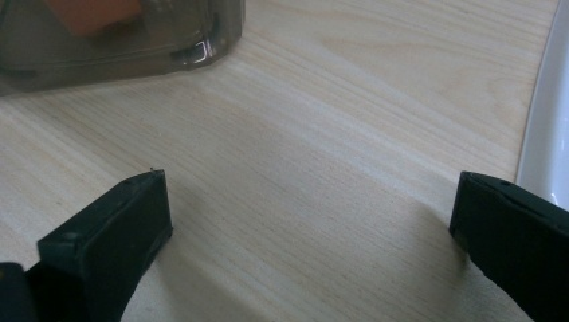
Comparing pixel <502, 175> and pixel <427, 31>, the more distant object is pixel <427, 31>.
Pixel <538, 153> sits 0.109 meters from the camera.
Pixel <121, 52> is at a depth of 0.132 meters.
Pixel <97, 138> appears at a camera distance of 0.115 meters.
